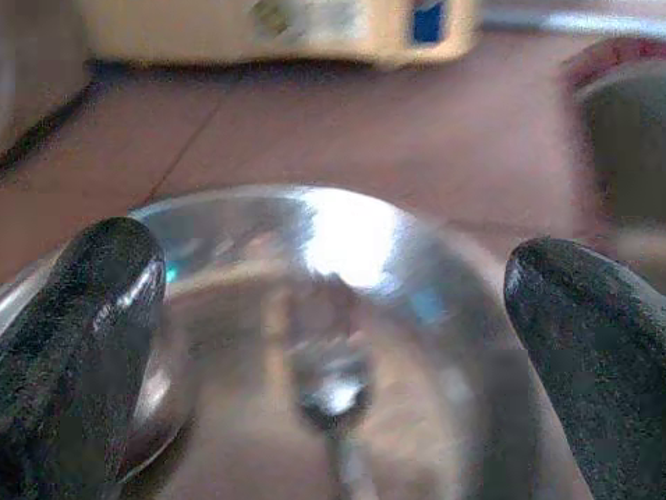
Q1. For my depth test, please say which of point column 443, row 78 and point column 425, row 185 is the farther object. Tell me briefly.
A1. I think point column 443, row 78.

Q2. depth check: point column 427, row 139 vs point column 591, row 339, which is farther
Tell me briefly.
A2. That would be point column 427, row 139.

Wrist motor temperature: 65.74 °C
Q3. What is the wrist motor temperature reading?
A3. The wrist motor temperature is 65.74 °C.

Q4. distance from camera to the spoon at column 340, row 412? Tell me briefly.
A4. Maybe 0.169 meters.

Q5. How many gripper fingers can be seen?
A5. Two gripper fingers can be seen.

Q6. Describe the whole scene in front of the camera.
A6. A shiny metal dish with a spoon in it sits between two dark gripper fingers. Behind it is a reddish-brown tiled surface with a cream-coloured object at the top and part of a round, red-rimmed item at the right. The picture is quite blurry.

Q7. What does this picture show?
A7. It shows a blurry close view of a shiny metal dish holding a spoon, with a dark gripper finger on each side.

